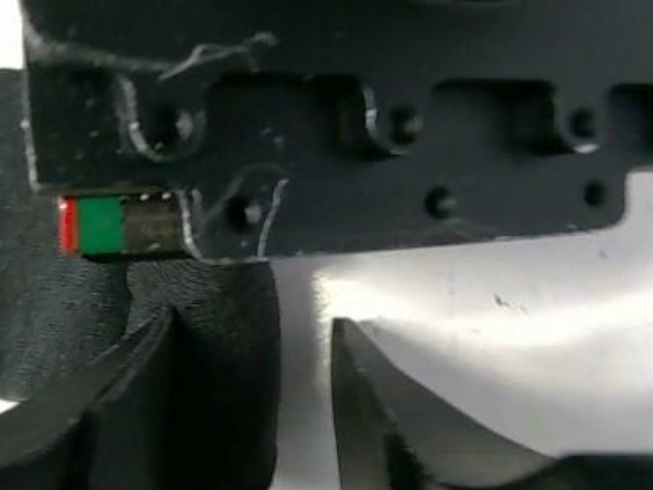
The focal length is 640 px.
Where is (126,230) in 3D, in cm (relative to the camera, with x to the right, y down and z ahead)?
(-1.9, -0.1, 6.0)

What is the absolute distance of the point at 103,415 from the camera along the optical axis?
83 millimetres

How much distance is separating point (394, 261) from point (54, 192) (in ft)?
0.365

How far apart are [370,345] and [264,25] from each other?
8.0cm

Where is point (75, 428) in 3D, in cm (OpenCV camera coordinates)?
(-3.1, 2.3, 7.7)

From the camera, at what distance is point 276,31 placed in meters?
0.051

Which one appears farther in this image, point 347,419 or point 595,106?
point 347,419

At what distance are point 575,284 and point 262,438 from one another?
7.9cm

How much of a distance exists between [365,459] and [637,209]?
9.5cm

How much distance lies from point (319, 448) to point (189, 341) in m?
0.043

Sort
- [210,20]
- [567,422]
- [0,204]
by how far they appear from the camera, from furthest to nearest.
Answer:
[0,204] > [567,422] > [210,20]

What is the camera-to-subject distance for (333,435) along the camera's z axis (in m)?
0.155

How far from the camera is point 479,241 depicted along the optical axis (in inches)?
2.59

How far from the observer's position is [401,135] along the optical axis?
57 mm

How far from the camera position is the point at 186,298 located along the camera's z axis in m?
0.142

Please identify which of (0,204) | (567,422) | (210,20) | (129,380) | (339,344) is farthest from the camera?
(0,204)

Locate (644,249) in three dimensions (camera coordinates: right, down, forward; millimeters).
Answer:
(70, 1, 144)

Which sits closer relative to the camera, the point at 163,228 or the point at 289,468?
the point at 163,228

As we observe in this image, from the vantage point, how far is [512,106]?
6.5 cm

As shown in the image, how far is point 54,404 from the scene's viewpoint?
0.283 feet

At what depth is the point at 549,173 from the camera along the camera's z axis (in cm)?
6.8

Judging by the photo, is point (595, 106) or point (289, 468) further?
point (289, 468)

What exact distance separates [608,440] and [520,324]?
1.21 inches
